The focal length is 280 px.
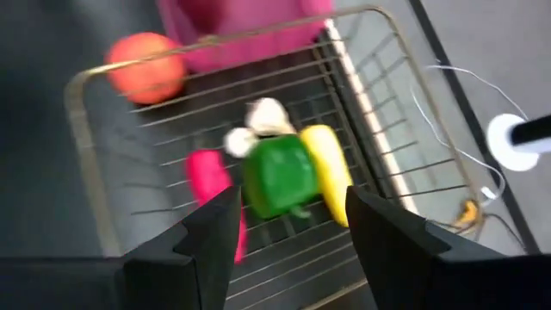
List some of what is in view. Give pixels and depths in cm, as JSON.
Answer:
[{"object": "green pepper", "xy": [277, 178], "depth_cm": 26.5}]

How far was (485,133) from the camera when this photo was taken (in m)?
1.397

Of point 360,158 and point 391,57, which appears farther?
point 391,57

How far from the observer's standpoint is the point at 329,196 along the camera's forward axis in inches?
12.58

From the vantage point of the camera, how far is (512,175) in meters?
1.350

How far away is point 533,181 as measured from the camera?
4.499 ft

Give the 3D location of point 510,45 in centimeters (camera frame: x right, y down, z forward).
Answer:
(134.6, -61.1, 157.9)

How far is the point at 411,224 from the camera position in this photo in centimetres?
7.4

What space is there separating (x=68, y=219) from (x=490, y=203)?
1.588m

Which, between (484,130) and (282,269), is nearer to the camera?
(282,269)

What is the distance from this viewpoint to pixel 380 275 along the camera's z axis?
0.082 metres

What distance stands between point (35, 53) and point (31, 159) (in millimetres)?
126

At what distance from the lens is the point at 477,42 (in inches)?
60.53

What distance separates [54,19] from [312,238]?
0.405 metres

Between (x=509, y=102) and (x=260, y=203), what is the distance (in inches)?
69.81

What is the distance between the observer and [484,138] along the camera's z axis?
139.5 cm

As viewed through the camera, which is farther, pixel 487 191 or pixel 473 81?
pixel 473 81

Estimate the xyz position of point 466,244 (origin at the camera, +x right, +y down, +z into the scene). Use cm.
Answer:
(4.4, 2.1, 6.4)
